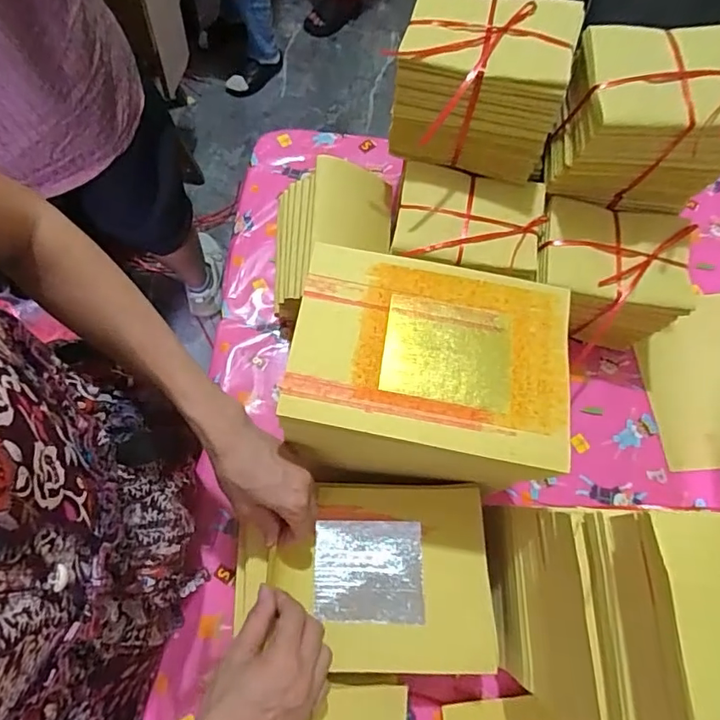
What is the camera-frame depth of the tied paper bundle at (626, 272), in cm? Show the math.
Edge pixels: (538, 274), (689, 274)
True size across the line of sight ≈ 18.5 cm
Apparent size = 689 − 538 = 151 px
Focal length ≈ 520 px
Depth = focal length × true size / apparent size = 520 × 18.5 / 151 = 63.7 cm
